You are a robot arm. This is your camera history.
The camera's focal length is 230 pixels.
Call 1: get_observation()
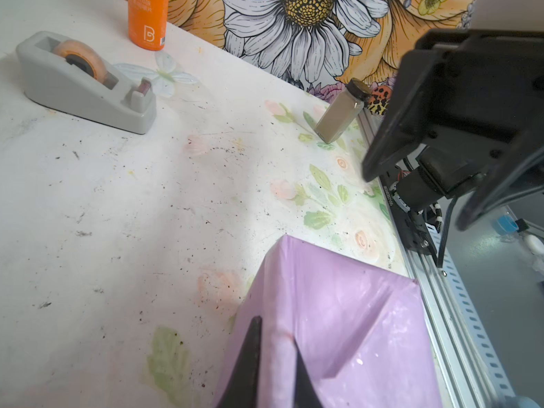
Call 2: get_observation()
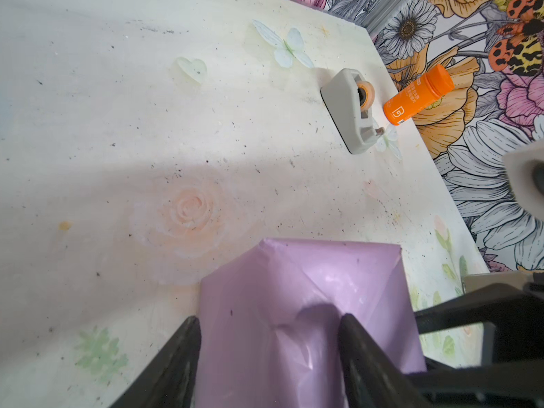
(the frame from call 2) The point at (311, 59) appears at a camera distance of 0.40m.
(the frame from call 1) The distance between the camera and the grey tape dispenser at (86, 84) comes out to 0.23m.
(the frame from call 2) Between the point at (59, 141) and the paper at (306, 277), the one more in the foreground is the paper at (306, 277).
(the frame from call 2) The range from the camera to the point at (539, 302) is 0.11m.
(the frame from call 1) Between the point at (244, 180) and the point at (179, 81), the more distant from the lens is the point at (179, 81).
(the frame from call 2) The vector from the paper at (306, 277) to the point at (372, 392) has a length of 0.04m.
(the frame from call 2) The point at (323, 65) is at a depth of 0.42m.
